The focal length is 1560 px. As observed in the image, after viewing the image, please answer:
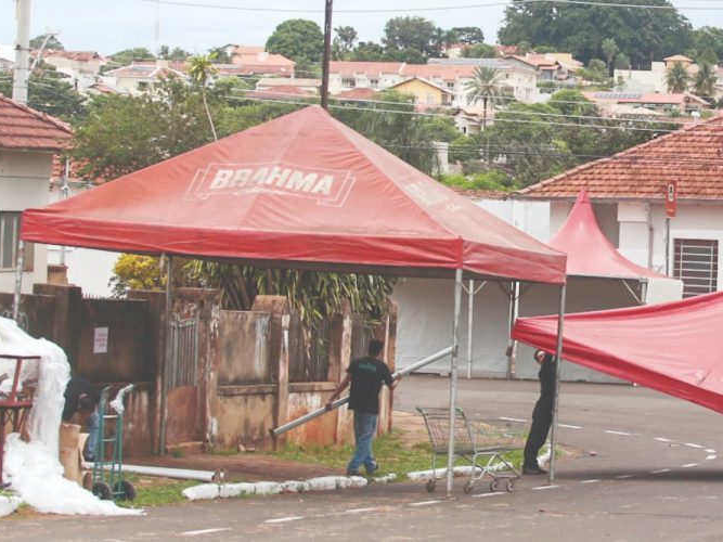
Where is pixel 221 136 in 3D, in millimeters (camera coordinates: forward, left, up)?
(47817, 4301, 4152)

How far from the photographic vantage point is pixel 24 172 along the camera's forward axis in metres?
22.2

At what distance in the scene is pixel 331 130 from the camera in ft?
56.8

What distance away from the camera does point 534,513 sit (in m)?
14.8

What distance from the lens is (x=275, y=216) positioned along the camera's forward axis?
1580cm

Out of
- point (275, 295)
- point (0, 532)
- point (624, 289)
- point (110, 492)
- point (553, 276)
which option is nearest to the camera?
point (0, 532)

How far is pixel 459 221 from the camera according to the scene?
16.3 m

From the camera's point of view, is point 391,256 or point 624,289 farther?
point 624,289

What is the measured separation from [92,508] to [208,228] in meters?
3.53

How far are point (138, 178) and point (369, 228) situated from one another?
9.37 ft

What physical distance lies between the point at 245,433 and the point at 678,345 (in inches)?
220

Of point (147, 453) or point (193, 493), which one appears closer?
point (193, 493)

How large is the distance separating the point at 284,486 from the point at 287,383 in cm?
447

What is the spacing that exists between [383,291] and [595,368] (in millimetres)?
6097

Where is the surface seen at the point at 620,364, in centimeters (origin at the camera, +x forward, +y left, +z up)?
(1943, -322, -116)

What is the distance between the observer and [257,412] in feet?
65.4

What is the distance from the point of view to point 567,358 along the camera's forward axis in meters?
19.9

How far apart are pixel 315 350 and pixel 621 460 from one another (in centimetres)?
457

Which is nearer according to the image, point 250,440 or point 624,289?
point 250,440

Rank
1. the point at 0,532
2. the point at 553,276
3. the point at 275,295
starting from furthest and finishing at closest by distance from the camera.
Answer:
the point at 275,295 → the point at 553,276 → the point at 0,532

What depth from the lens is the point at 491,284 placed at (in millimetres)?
39747

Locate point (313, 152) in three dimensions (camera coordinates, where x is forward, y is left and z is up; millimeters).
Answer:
(16977, 520, 1295)

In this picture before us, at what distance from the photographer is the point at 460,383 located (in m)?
37.0
